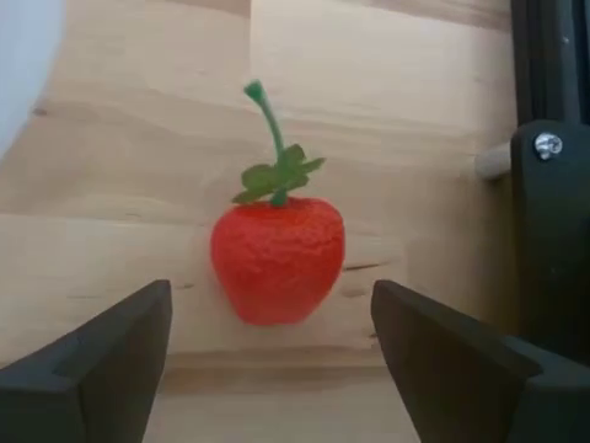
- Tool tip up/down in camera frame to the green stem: up
